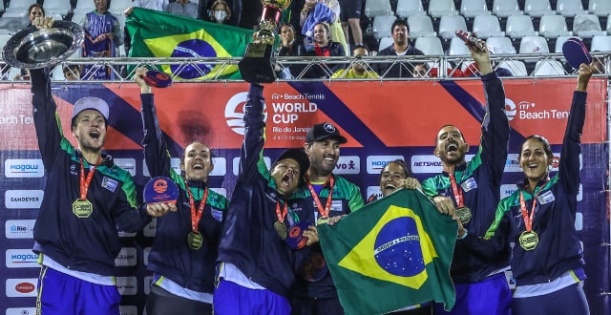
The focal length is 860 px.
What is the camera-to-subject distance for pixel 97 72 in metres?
8.51

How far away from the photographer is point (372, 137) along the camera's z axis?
763cm

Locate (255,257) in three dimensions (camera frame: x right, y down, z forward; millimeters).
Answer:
(-385, 766, 6570)

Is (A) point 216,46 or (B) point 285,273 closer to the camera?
(B) point 285,273

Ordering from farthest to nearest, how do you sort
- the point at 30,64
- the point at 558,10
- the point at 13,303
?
the point at 558,10 > the point at 13,303 > the point at 30,64

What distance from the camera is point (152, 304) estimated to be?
6754 millimetres

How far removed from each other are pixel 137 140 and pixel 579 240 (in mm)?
4018

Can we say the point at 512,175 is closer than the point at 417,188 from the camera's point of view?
No

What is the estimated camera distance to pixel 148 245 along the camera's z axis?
7.58 metres

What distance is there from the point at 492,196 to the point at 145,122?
113 inches

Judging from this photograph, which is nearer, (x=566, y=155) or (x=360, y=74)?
(x=566, y=155)

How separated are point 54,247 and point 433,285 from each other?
293 centimetres

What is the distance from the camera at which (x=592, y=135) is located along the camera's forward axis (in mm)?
7617

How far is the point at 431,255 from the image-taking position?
257 inches

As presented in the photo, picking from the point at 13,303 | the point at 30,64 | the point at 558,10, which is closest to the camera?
the point at 30,64

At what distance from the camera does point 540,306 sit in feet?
21.9

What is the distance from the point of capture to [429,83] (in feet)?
25.1

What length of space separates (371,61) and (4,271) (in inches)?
147

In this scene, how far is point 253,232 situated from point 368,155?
1.49 meters

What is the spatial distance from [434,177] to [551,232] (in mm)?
1067

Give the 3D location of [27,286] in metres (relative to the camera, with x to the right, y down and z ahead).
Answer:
(-2.46, 1.15, 7.58)

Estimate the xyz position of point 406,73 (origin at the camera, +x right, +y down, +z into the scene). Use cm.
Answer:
(103, -85, 874)

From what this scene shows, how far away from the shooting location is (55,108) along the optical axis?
6.81 metres
